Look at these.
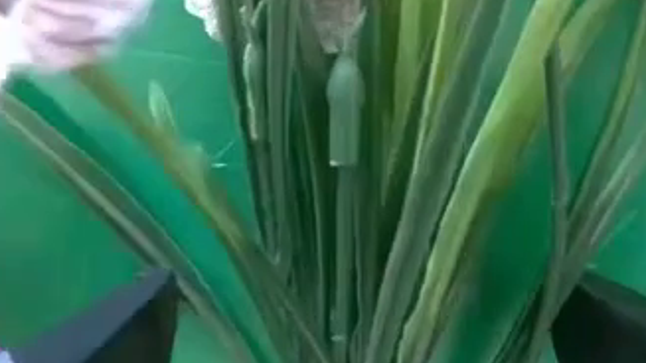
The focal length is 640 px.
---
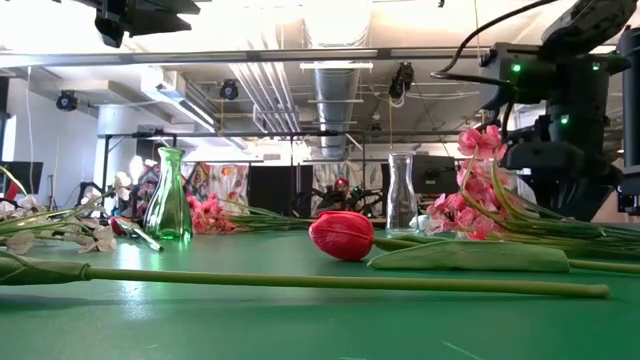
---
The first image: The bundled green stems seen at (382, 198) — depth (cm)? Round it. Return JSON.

{"result_cm": 10}

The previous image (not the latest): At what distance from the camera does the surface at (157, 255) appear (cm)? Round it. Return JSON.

{"result_cm": 11}

